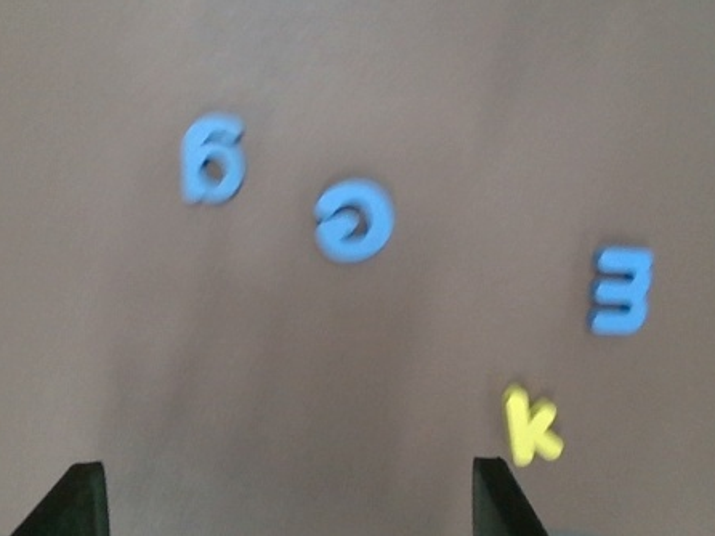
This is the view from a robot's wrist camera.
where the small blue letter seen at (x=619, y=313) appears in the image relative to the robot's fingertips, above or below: Above.
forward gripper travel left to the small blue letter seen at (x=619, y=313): 11 cm.
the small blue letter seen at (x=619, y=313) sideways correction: Right: 14 cm.
